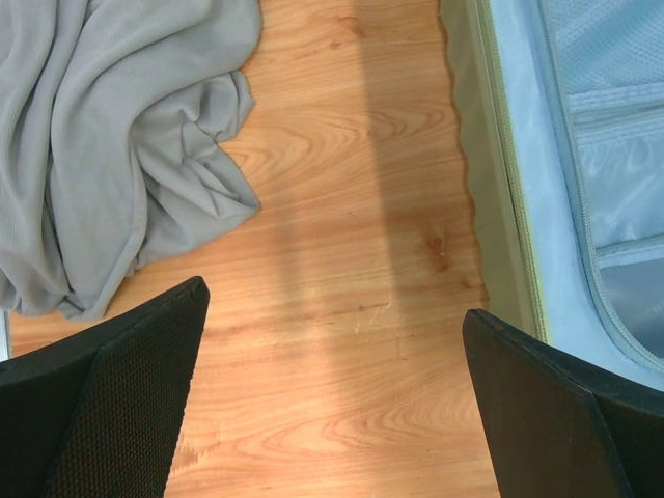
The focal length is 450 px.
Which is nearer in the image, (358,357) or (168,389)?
(168,389)

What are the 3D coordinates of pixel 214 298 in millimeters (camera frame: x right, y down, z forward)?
(-86, 36, 328)

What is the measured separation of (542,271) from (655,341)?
0.504ft

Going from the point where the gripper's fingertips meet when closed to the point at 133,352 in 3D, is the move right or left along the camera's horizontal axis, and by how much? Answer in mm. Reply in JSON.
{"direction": "left", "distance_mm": 44}

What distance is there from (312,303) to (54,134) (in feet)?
0.640

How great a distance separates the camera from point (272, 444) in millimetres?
317

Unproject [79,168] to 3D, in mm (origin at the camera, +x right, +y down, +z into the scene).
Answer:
(-155, -49, 274)

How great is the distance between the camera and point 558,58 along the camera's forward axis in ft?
0.755

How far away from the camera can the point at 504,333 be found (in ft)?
0.382

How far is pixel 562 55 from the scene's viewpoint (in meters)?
0.304

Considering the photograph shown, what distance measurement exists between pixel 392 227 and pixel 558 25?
0.179 metres

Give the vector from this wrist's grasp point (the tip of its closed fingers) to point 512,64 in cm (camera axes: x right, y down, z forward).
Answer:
(9.1, -11.3, 7.7)

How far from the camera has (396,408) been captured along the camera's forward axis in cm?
31.5

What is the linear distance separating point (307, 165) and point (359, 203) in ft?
0.157

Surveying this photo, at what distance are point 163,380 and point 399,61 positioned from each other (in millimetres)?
297

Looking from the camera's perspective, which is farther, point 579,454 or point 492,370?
point 492,370

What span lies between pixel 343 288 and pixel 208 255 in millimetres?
103

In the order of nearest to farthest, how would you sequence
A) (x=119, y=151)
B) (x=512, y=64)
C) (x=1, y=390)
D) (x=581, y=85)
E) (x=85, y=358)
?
(x=1, y=390) < (x=85, y=358) < (x=512, y=64) < (x=119, y=151) < (x=581, y=85)

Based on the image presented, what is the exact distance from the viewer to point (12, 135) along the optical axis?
266 millimetres

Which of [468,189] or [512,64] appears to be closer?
[512,64]

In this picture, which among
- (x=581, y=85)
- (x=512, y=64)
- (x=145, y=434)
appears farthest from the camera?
(x=581, y=85)

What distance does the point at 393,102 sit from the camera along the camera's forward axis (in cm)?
33.4

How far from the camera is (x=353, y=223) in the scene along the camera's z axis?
1.076ft

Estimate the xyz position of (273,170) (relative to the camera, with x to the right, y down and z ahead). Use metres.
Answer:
(-0.044, -0.058, 0.334)

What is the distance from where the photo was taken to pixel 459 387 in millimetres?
314

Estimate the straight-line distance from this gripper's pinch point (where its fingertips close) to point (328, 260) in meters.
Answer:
0.178

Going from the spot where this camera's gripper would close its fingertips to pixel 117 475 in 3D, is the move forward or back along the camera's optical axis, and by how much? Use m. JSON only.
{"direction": "back", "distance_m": 0.056}
